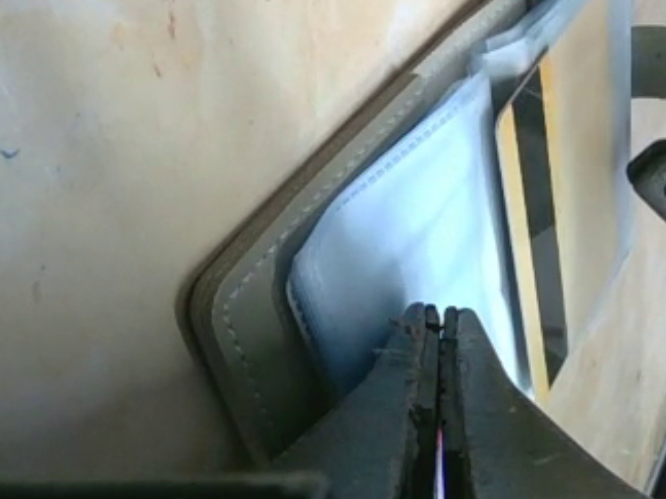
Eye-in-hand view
### depth of the point at (202, 343)
Use m. A rough figure will do.
0.11 m

### So how far away from us is the point at (502, 1) in this picture in m? A rough figure will do.
0.17 m

### Estimate how far the point at (83, 395) lies from the point at (216, 44) in the physical scene. Use m. A rough figure will do.
0.04 m

### I'd like the distance from the camera to the point at (471, 317). Use m. A rough figure will do.
0.14 m

### Could you estimate how far the point at (218, 220) is from the camera in m? A rough figure will do.
0.11 m

### Measure the straight-line distance from the point at (502, 1) to the point at (218, 220). Use m. A rough figure will do.
0.08 m

### What's the z-distance of the point at (83, 395) from the camera in m? A rough figure will do.
0.10 m

